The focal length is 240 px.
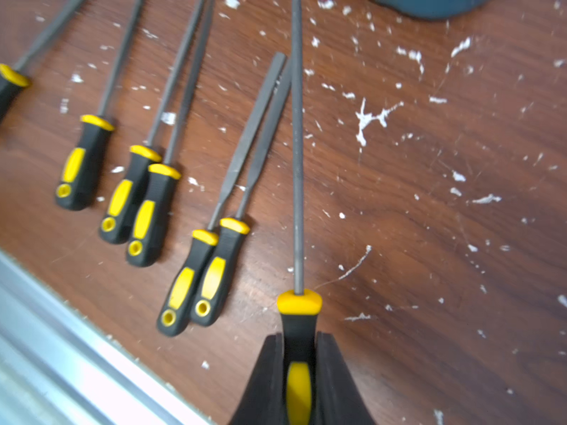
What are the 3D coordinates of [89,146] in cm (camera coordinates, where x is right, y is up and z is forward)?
(-13.5, 4.3, 16.6)

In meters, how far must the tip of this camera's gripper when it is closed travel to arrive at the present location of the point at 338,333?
0.057

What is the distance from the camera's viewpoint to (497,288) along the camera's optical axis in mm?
131

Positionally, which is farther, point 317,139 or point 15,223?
point 15,223

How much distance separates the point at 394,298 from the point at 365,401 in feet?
0.189

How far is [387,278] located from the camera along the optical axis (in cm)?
14.0

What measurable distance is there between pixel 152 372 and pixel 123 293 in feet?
0.175

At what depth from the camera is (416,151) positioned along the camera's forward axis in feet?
0.473

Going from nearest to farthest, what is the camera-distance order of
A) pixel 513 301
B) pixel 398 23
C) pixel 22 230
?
pixel 513 301
pixel 398 23
pixel 22 230

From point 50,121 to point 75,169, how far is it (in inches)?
2.52

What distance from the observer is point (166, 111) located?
0.173 metres

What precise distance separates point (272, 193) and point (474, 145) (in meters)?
0.122

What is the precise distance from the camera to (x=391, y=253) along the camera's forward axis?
0.463 feet

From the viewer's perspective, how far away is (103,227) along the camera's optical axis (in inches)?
6.10

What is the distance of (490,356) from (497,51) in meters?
0.164

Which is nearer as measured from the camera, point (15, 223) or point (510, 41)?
point (510, 41)

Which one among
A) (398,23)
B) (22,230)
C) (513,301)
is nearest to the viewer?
(513,301)

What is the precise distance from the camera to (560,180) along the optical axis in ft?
0.431

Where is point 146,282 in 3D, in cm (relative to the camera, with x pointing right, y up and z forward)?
(-9.5, -4.5, 16.5)

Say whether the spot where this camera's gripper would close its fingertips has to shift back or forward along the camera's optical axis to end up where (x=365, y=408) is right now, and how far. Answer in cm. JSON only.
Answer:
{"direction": "back", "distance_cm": 3.5}

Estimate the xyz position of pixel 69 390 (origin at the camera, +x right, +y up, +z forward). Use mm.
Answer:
(-151, -117, 168)

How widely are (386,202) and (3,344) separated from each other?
0.959 ft

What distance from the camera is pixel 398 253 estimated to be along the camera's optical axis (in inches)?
5.53

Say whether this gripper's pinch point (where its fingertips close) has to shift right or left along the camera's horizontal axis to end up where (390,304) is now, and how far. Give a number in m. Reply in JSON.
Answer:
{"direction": "right", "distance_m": 0.057}

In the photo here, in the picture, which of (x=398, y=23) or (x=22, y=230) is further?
(x=22, y=230)

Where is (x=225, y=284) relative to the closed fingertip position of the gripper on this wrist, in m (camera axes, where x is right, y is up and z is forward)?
(-0.040, 0.011, 0.050)

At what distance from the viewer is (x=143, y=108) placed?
177 mm
